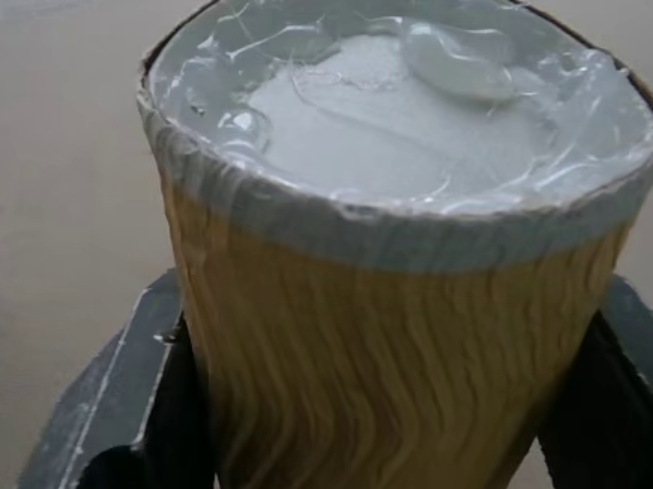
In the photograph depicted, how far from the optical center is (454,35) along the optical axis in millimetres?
77

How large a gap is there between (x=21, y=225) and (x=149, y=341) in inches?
4.04

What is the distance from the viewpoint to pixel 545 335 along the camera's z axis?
6.3 cm

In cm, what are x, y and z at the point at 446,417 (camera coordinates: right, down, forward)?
(1.2, 1.8, 6.2)

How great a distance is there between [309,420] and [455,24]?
0.177 ft

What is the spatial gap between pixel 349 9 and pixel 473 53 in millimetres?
18

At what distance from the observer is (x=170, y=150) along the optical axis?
0.058m

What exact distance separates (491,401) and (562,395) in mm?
17

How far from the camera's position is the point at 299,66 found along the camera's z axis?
0.241 ft

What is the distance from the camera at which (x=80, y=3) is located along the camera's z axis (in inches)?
9.53

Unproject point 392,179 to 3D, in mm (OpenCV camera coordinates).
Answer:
(7, -7, 62)

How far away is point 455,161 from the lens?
65mm

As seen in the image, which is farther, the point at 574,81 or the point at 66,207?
the point at 66,207

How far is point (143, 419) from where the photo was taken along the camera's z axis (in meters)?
0.061

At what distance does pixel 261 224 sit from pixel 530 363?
0.033 m

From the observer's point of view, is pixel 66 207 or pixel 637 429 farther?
pixel 66 207

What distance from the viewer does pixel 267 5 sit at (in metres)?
0.077

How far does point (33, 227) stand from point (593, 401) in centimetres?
13.7

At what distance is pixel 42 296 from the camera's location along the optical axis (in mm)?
139

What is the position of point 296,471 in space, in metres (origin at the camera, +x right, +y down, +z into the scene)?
(-0.003, 0.025, 0.067)
